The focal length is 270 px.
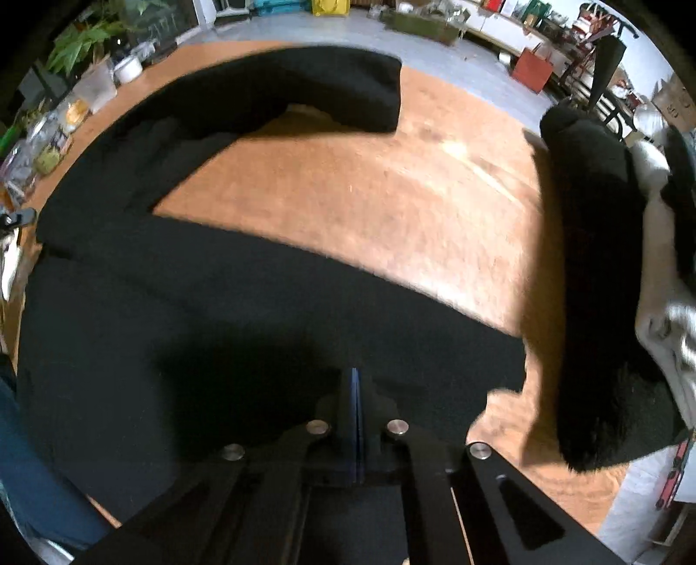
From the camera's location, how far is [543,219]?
218 mm

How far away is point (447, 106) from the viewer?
0.253 m

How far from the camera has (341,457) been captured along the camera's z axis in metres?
0.070

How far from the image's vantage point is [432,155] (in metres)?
0.227

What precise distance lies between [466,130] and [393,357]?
26.5 centimetres

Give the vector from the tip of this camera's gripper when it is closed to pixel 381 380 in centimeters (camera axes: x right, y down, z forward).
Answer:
(2.1, 1.7, 4.1)

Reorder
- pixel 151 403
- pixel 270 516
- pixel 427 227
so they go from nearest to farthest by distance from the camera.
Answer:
pixel 270 516 → pixel 151 403 → pixel 427 227

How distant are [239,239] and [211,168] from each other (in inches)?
3.93

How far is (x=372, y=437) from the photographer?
0.080 m

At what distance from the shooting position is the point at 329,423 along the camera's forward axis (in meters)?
0.086

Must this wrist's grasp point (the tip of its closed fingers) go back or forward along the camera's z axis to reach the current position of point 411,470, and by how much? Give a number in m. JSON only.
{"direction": "back", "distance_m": 0.068}

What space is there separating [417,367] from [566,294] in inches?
6.93

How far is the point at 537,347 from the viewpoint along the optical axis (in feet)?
0.606

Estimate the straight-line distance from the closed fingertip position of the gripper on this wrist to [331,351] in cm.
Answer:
4.5

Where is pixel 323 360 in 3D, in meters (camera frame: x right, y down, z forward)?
(-0.016, 0.040, 0.170)

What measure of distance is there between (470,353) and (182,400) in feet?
0.678

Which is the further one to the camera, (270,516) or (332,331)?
(332,331)

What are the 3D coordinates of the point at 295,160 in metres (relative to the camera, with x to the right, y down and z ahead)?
(-0.048, -0.126, 0.218)

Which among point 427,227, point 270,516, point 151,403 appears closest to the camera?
point 270,516

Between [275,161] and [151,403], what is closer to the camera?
[151,403]

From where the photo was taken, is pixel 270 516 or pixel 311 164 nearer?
pixel 270 516

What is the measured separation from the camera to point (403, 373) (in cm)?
17.2

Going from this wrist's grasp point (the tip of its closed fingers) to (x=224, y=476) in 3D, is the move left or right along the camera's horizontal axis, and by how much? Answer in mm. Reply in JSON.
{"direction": "left", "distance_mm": 35}

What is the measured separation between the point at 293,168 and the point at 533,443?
322 millimetres

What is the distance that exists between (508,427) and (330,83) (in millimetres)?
322

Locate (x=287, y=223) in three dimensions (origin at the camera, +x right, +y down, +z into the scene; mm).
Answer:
(-48, -59, 202)

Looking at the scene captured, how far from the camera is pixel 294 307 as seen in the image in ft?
0.579
